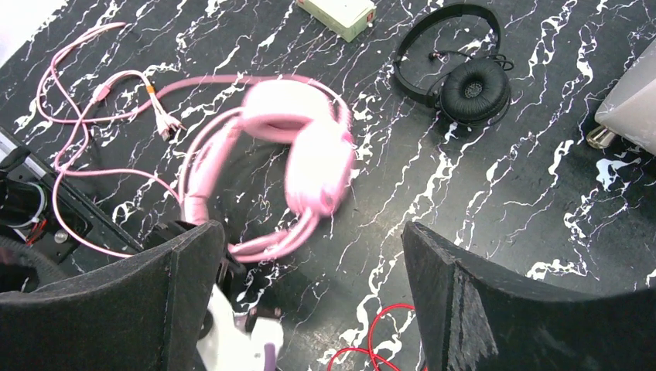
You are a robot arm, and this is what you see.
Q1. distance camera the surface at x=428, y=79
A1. 457 mm.

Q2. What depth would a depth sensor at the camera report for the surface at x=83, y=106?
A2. 524 mm.

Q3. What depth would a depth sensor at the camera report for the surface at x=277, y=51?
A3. 501 mm.

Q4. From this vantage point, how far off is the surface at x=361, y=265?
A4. 405 mm.

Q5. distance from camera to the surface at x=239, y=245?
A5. 419 mm.

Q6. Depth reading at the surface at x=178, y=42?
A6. 532 mm.

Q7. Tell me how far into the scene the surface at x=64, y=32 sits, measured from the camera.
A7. 570 mm.

